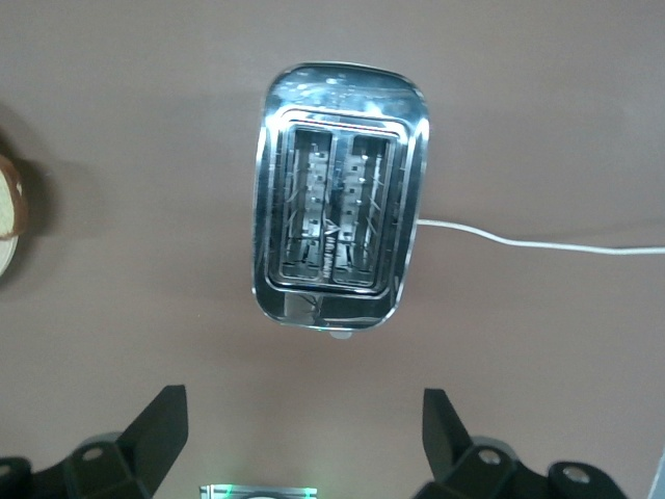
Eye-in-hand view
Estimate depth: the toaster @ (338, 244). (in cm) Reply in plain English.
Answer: Approximately 38.5 centimeters.
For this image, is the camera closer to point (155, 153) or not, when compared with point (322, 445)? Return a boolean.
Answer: true
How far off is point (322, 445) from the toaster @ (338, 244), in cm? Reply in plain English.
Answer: The distance is about 42.2 centimeters.
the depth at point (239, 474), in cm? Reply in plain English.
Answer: 66.9 centimeters from the camera.
